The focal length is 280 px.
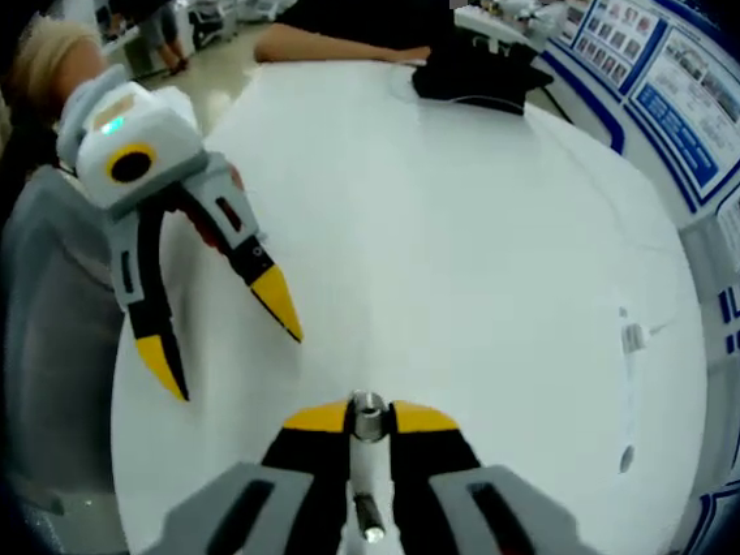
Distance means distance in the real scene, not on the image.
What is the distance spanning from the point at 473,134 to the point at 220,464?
493 millimetres

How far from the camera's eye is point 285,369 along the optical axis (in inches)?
7.73

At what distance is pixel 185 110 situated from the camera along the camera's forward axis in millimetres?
106

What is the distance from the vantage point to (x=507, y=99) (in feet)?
1.264

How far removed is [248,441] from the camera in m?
0.168

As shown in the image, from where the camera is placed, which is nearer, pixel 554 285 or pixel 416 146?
pixel 554 285

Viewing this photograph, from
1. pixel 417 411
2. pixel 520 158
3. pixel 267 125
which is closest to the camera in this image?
pixel 417 411

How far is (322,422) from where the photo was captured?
0.081 metres

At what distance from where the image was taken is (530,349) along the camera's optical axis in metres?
0.226

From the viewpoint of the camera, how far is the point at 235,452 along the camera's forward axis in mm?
162

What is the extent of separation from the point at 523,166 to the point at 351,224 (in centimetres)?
28.3

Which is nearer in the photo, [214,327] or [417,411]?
[417,411]

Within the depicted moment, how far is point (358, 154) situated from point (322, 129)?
0.067m

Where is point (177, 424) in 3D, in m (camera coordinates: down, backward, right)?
(0.122, -0.161, -0.159)

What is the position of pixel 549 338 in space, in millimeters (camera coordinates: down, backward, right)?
(63, -233, 182)

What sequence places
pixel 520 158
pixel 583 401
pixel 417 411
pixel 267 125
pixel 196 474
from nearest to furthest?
pixel 417 411 < pixel 196 474 < pixel 583 401 < pixel 267 125 < pixel 520 158

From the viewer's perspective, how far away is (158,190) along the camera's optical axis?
126 millimetres

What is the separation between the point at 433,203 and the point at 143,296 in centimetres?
27.2

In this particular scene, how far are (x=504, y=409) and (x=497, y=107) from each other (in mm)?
491

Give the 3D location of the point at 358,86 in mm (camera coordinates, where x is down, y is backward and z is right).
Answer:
(-312, -371, -19)

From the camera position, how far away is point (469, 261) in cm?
25.6

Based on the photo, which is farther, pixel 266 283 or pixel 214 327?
pixel 214 327

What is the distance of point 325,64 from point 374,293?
1.523ft
